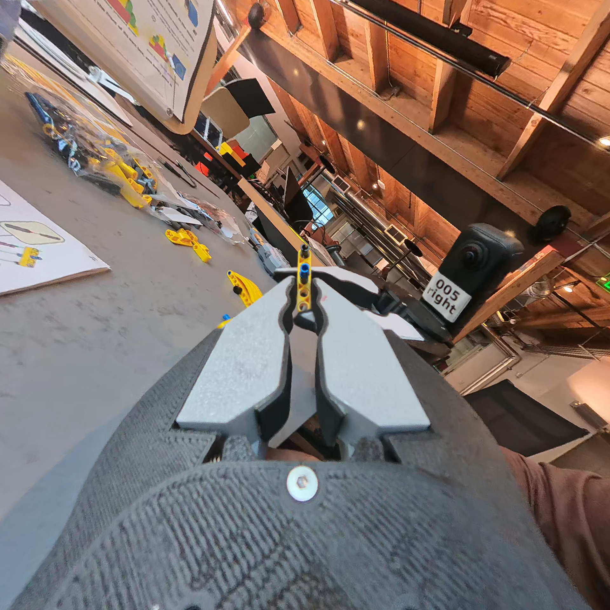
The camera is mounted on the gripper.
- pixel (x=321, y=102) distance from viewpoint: 4.79 meters
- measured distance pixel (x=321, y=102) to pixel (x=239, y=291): 5.89 meters
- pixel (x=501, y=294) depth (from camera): 3.45 meters
